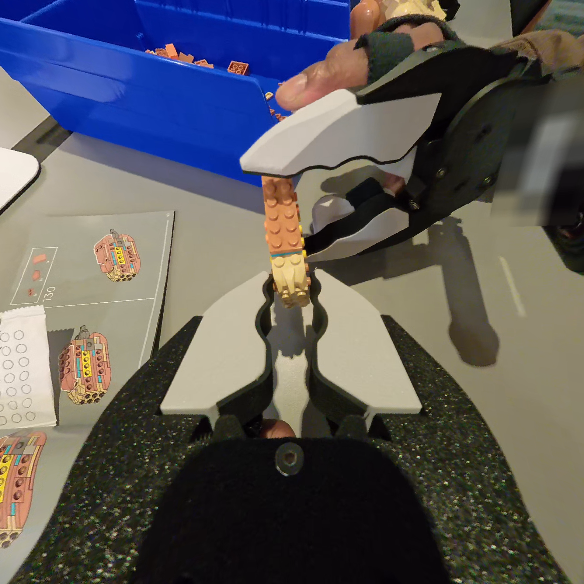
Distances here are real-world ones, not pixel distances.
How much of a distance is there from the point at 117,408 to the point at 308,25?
1.303 ft

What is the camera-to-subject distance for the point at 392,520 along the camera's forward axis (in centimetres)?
4.2

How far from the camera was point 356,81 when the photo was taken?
0.388 feet

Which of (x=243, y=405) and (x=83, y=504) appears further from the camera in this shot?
(x=243, y=405)

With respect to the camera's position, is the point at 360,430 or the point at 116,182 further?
the point at 116,182

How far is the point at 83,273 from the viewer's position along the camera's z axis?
0.210 metres

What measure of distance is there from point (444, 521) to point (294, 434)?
5.31 inches

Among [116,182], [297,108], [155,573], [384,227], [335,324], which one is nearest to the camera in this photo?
[155,573]

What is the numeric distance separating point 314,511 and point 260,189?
257 millimetres

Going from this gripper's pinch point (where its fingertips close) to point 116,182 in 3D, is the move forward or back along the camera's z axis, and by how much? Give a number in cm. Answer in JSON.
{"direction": "forward", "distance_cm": 11.2}

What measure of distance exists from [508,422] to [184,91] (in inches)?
12.92

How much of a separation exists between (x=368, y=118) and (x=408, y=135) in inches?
1.01

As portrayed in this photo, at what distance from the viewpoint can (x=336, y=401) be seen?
68mm

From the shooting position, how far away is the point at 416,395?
2.59 inches

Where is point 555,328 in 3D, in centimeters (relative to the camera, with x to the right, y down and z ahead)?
(21.0, 2.9, 19.5)

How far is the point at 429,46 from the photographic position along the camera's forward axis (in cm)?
10.3

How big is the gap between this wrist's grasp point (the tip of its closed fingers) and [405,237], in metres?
0.095

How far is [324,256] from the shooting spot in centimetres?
16.8

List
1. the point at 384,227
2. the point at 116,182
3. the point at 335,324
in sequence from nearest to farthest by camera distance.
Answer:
the point at 335,324, the point at 384,227, the point at 116,182

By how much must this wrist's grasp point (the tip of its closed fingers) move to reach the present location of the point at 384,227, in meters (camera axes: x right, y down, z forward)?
(0.062, -0.034, 0.019)

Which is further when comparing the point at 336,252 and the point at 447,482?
the point at 336,252

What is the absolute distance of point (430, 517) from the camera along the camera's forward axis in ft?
0.139

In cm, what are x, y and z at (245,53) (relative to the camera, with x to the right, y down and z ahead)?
(-6.0, -30.9, 31.8)

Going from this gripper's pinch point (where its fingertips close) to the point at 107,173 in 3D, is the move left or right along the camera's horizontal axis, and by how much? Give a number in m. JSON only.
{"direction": "left", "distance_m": 0.196}

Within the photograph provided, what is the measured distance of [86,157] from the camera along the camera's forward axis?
0.271 metres

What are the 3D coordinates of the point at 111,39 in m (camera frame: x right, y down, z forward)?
(-0.223, -0.312, 0.302)

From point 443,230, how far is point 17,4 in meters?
0.452
